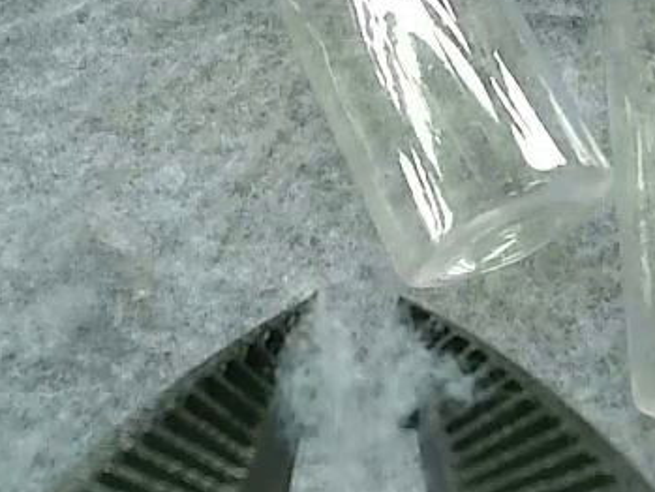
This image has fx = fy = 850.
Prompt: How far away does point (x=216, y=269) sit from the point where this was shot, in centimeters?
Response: 17.4 centimetres

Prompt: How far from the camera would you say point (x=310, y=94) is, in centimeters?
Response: 18.4 centimetres

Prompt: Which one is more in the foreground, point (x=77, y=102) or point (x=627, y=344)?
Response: Point (x=627, y=344)

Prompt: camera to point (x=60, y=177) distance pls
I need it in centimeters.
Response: 18.3 centimetres

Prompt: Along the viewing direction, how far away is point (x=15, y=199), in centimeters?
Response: 18.2 centimetres

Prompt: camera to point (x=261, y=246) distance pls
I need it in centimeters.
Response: 17.4 centimetres

